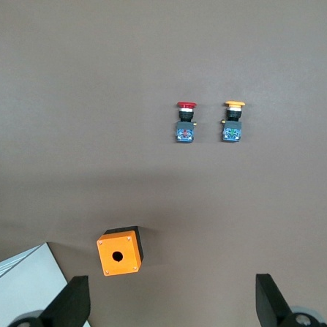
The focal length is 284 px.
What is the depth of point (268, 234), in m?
0.61
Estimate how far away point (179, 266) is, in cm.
62.8
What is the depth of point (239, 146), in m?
0.58
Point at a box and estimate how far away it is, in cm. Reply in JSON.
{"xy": [120, 250], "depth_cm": 55.8}
